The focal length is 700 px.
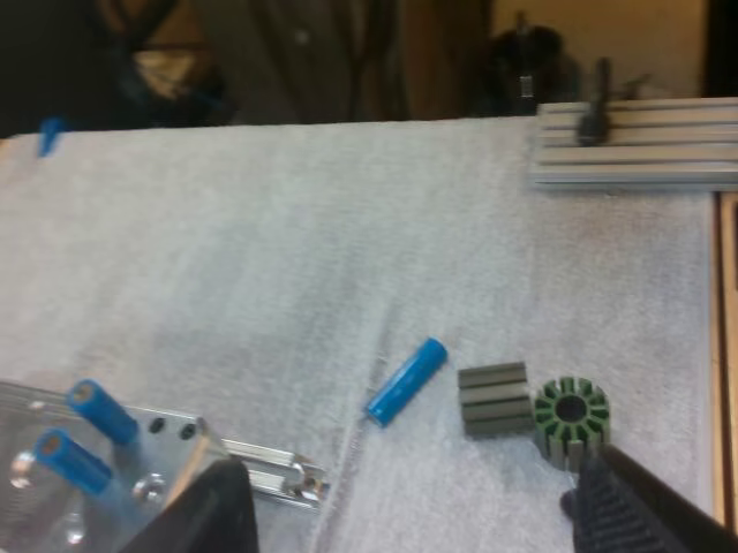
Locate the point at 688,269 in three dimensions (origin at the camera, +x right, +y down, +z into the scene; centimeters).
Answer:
(19.9, -1.3, 46.2)

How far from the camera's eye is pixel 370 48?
1404mm

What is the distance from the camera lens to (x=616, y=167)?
1.677 feet

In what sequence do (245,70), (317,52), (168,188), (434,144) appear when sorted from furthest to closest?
(245,70), (317,52), (168,188), (434,144)

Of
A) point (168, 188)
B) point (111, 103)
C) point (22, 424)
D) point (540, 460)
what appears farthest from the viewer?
point (111, 103)

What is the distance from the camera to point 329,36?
1.460 m

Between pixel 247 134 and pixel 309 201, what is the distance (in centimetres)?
12.8

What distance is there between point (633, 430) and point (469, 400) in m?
0.096

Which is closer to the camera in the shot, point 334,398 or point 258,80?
point 334,398

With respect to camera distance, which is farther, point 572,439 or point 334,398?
point 334,398

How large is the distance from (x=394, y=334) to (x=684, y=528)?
1.353ft

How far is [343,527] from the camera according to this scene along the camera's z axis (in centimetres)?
41.1

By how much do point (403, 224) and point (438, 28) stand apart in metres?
0.972

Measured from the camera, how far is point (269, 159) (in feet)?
2.102

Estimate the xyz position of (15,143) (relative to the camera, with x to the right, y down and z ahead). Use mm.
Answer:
(-398, -158, 765)

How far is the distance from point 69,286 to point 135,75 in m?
1.074

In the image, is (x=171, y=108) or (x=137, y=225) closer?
(x=137, y=225)

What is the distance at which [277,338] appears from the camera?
1.675 feet

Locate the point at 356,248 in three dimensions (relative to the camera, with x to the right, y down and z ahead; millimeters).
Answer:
(-21, -32, 546)

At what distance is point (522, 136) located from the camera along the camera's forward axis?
1.891 ft

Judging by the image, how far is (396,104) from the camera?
1.443m

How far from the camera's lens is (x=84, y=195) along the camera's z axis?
0.675m

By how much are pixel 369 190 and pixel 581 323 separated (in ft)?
0.705
